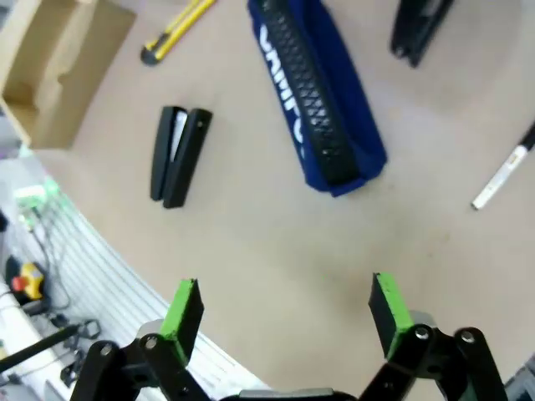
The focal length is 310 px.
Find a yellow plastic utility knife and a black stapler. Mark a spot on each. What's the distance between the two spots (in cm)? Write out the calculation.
Yellow plastic utility knife: at (156, 49), depth ≈ 34.3 cm
Black stapler: at (182, 129), depth ≈ 32.5 cm
Difference in the image plane ≈ 12.9 cm
Depth difference = 34.3 - 32.5 = 1.8 cm
Total distance = √(difference in the image plane² + depth difference²) = √(12.9² + 1.8²) = 13.0 cm
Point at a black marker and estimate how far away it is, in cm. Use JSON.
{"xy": [524, 146], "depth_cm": 23.2}
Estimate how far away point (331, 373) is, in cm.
33.3
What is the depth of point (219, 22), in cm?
32.4
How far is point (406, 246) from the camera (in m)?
0.291
